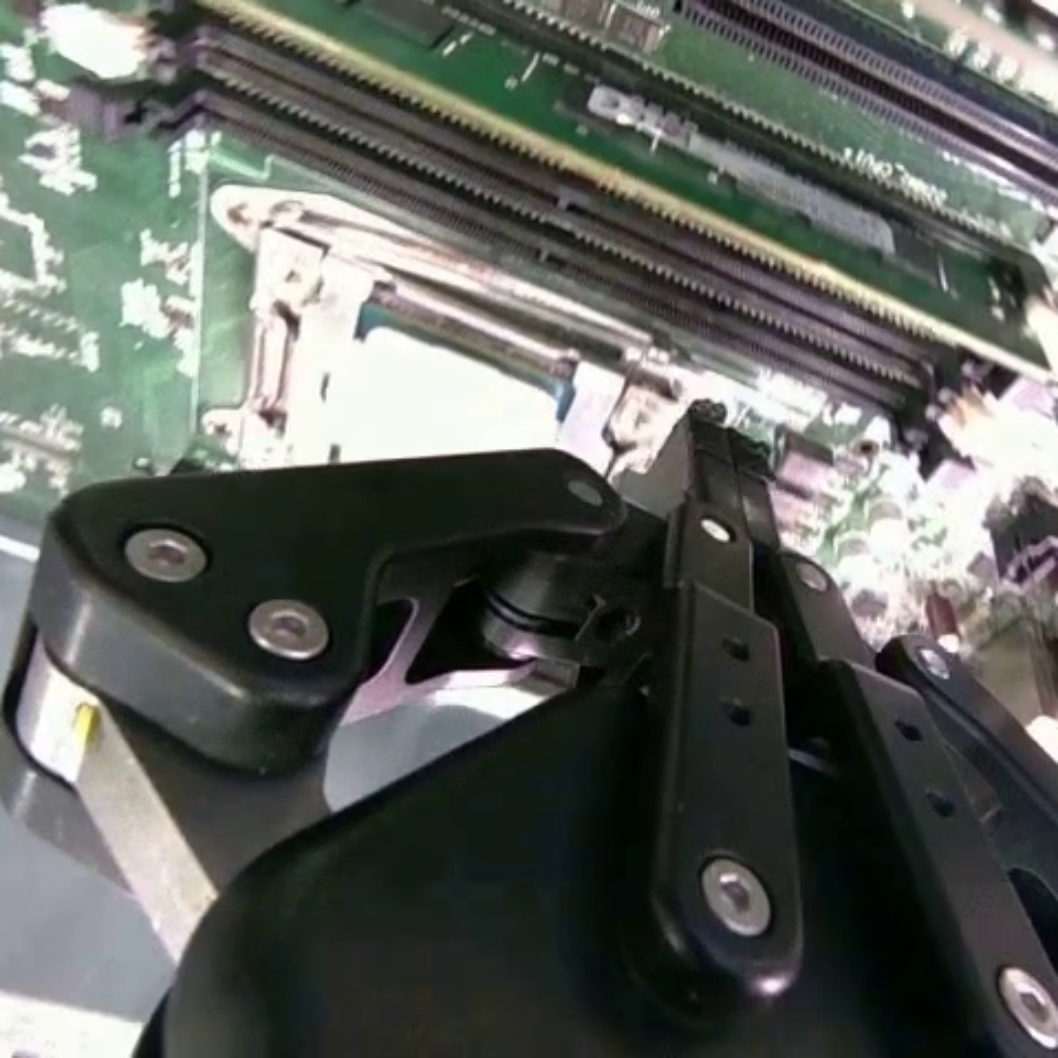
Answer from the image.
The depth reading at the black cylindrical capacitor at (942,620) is 7.9 in.
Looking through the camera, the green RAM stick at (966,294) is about 5.0 in away.
